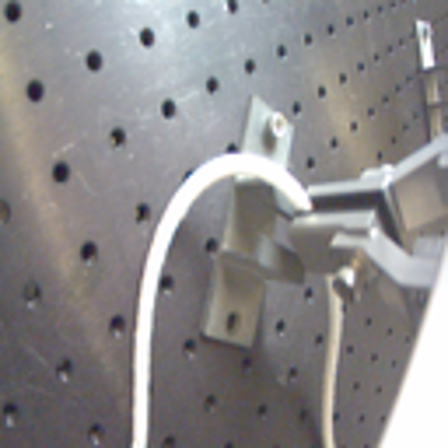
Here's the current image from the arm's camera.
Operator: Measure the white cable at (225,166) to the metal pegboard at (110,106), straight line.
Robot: 0.047 m
